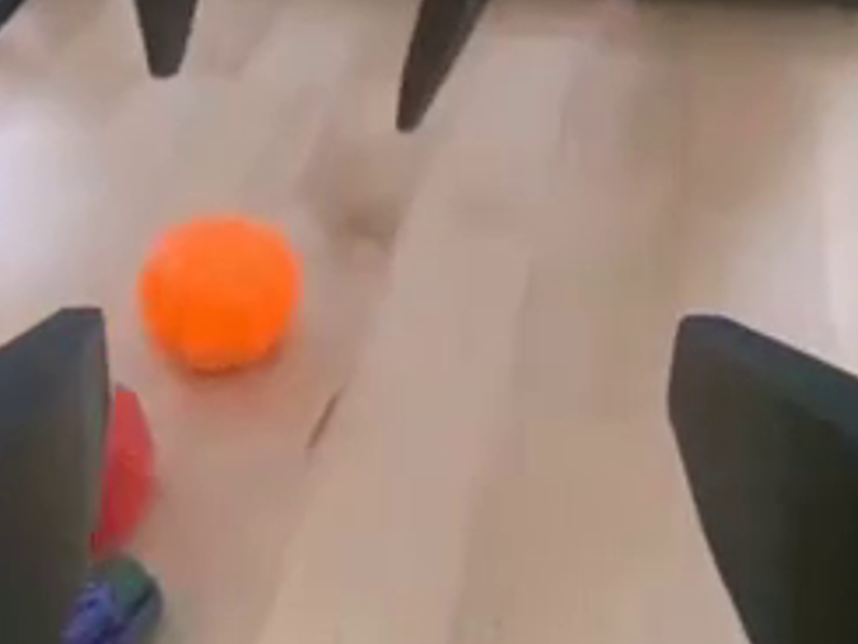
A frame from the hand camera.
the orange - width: 5 centimeters
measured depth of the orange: 35 centimeters
